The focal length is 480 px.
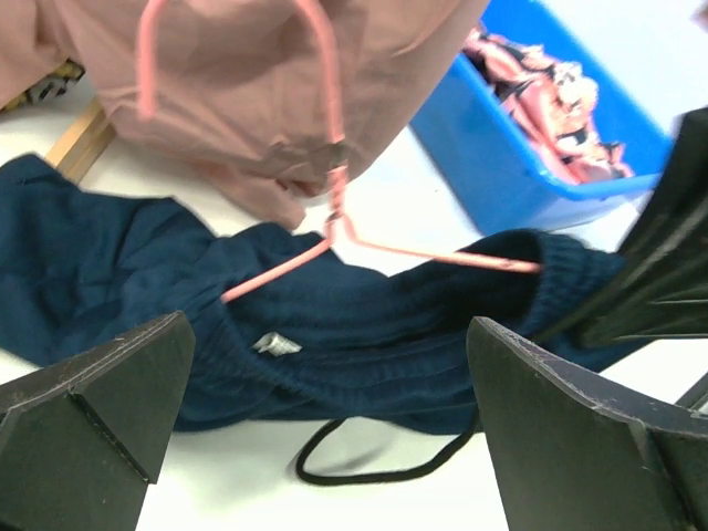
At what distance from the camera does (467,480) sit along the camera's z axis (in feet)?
1.28

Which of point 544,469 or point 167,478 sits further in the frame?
point 167,478

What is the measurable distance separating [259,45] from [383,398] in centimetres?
22.3

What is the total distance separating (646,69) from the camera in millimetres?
741

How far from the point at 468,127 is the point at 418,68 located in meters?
0.25

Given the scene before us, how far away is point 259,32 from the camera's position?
285 mm

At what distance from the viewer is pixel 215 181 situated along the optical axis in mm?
436

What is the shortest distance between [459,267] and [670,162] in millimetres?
122

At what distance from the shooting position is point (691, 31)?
0.69 m

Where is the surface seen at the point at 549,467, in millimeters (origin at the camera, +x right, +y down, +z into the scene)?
(36, 37, 88)

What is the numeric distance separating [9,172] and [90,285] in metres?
0.10

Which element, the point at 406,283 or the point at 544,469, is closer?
the point at 544,469

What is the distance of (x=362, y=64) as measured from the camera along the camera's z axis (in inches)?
11.98

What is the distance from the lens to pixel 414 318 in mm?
247

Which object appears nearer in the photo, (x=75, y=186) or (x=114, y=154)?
(x=75, y=186)

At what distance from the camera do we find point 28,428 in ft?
0.24

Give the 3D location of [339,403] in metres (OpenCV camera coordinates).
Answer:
(-0.008, 0.068, 0.237)

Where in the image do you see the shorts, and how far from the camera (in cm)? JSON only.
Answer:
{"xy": [354, 382], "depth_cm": 24.0}
